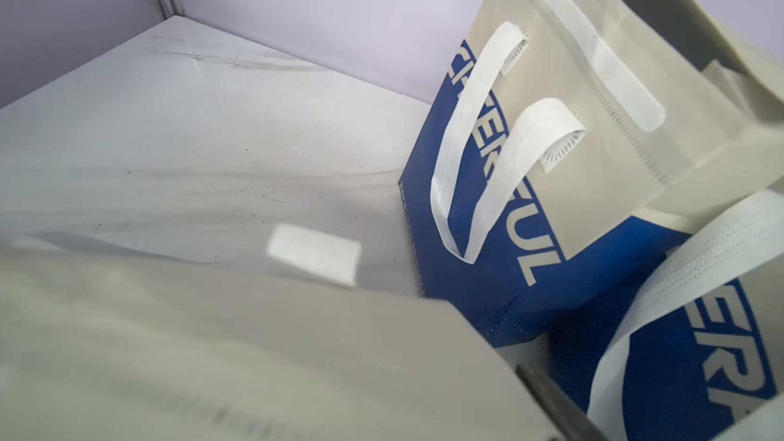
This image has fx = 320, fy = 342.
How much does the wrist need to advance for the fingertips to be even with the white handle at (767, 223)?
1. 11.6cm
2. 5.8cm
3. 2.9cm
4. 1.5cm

2. 5.8cm

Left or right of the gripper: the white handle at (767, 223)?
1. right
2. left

1. right

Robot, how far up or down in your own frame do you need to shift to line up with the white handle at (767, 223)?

1.7cm up

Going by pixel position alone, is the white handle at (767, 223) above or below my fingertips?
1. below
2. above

2. above

